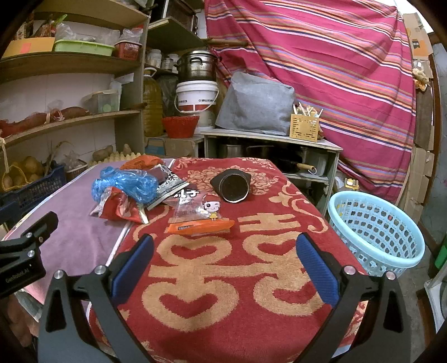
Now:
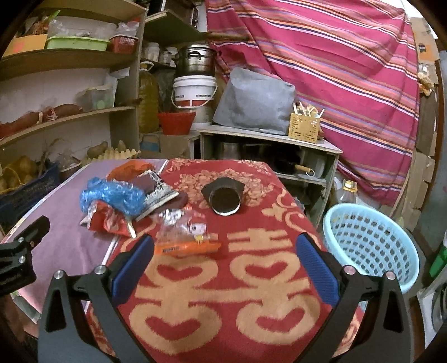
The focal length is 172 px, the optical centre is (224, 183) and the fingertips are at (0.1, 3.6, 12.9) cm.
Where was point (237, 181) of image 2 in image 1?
[244, 172]
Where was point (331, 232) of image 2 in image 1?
[337, 214]
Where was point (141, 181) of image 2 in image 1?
[153, 173]
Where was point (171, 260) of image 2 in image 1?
[184, 241]
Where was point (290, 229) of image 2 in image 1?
[297, 212]
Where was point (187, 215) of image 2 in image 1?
[201, 194]
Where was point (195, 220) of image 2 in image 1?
[210, 198]
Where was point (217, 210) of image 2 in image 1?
[226, 198]
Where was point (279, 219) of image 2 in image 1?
[285, 205]
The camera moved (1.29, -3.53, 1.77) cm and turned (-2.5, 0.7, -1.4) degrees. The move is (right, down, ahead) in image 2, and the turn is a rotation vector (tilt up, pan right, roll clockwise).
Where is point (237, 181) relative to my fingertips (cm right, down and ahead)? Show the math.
Same point in image 1: (244, 172)
Lens distortion: small
With the camera's turn undone = (244, 172) rotated by (2.5, -0.7, 1.4) degrees = (242, 165)
Shift in y = 165 − 181 = -16 px
Pixels from centre = 165 − 183 = -18 px
Depth = (focal length × move down − pixels from centre × move ahead) ÷ shift = (172 × (-3.53) − (-18) × 1.77) ÷ (-16) = (-607.16 − (-31.86)) ÷ (-16) = -575.3 ÷ (-16) = 36.0 cm
Right of the camera = (x − centre x) × depth ÷ focal length = (237 − 224) × 36.0 ÷ 172 = 2.7 cm
Down from the camera = (y − centre y) × depth ÷ focal length = (181 − 183) × 36.0 ÷ 172 = -0.4 cm
From the fingertips = (right, down, depth) − fingertips = (2.7, -0.4, 36.0) − (0.1, 3.6, 12.9) = (2.6, -4.0, 23.1) cm
Between the fingers? no
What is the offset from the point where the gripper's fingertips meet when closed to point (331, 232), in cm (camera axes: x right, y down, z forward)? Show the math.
Same point in image 1: (337, 214)
Lens distortion: too large to triangulate
Depth ≈ 23.1 cm
Right of the camera ≈ 17.4 cm
Down from the camera ≈ 7.9 cm
From the fingertips = (right, down, depth) − fingertips = (17.4, 7.9, 23.1) − (0.1, 3.6, 12.9) = (17.3, 4.3, 10.2) cm
Between the fingers? no
